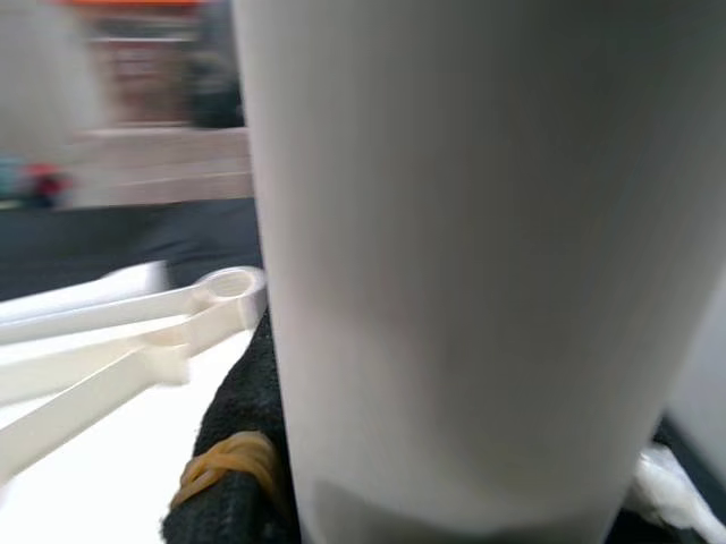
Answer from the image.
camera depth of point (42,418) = 255 millimetres
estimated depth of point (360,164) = 44 millimetres
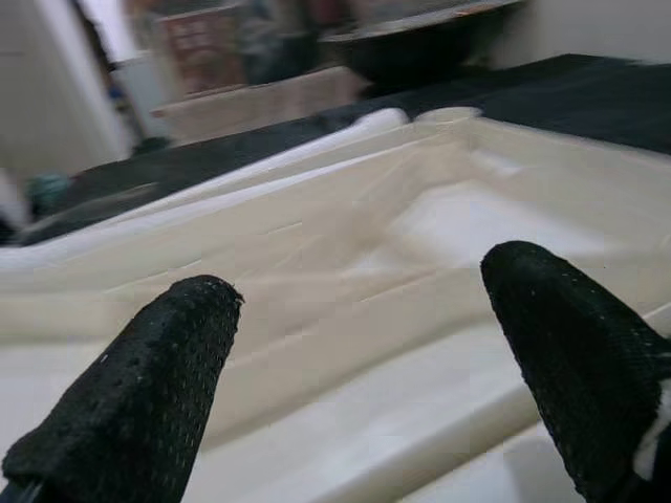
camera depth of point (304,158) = 333 millimetres
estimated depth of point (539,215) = 272 millimetres
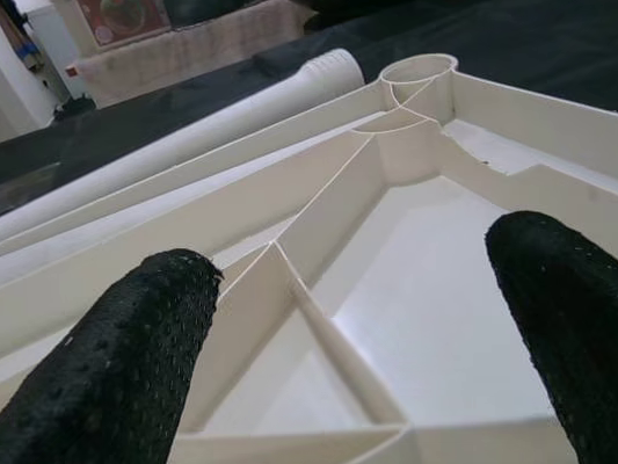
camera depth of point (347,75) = 353 millimetres
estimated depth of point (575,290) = 72 millimetres
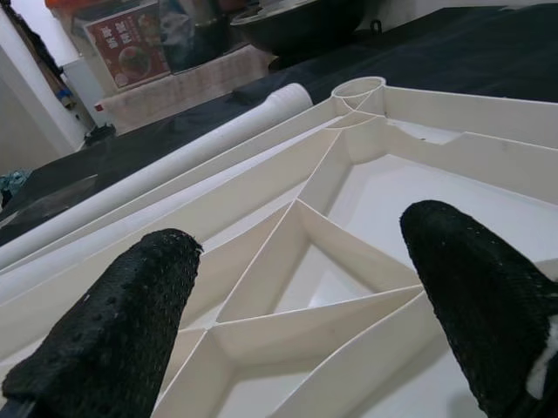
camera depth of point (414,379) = 130 millimetres
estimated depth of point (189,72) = 948 millimetres
